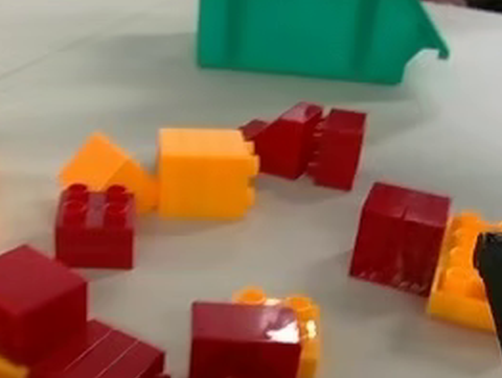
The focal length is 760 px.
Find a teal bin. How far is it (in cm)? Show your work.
Location: (359, 31)
Endpoints: (199, 2), (428, 16)
Size in pixels = √((428 - 199)² + (16 - 2)²) = 229 px
Real size ≈ 16.1 cm
Distance = focal length × real size / size in pixels = 760 × 16.1 / 229 = 53.4 cm
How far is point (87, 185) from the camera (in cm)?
33.1
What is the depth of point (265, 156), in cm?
39.2
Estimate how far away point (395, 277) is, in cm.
30.0
